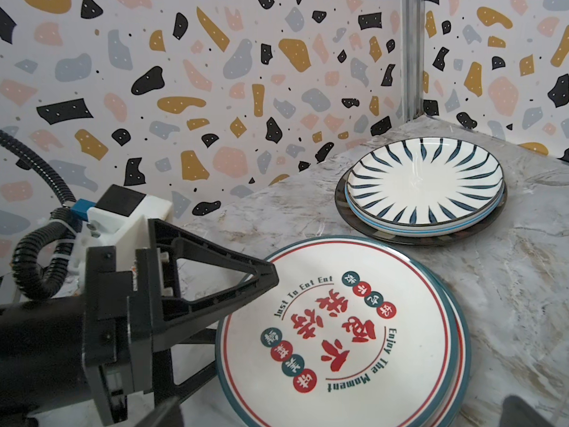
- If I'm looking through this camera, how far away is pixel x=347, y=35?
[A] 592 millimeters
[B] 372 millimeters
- A
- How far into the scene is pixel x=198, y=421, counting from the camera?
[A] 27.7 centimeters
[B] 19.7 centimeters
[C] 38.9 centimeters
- A
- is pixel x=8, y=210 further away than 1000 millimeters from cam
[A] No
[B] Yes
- A
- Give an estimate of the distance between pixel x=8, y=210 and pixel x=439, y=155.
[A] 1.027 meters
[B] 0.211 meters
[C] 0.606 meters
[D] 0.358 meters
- C
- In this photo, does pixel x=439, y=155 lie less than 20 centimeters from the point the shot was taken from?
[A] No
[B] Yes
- A
